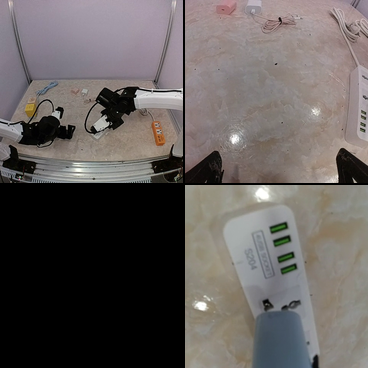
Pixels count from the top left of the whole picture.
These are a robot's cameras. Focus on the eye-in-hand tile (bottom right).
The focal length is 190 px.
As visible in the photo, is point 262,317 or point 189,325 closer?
point 262,317

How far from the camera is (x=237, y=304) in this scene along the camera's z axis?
6.82 inches

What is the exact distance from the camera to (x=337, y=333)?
236 millimetres

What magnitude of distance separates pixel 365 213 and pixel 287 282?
0.11 meters

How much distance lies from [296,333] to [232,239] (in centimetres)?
6.9

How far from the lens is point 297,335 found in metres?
0.09

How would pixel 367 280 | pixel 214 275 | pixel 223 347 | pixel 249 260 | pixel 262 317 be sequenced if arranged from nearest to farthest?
1. pixel 262 317
2. pixel 249 260
3. pixel 214 275
4. pixel 223 347
5. pixel 367 280

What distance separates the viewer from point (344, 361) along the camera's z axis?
0.27m

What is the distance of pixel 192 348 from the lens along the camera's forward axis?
0.18 m

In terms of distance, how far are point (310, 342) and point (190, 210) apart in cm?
15.4

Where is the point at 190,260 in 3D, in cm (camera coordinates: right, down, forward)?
(-6.7, -1.3, 14.4)

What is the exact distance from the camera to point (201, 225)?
13.7cm

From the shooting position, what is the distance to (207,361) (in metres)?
0.19

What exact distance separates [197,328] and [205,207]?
0.11 metres

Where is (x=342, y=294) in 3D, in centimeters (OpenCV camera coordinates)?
(7.4, 2.0, 21.1)

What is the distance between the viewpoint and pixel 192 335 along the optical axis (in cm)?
17.0

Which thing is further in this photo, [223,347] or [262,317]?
[223,347]
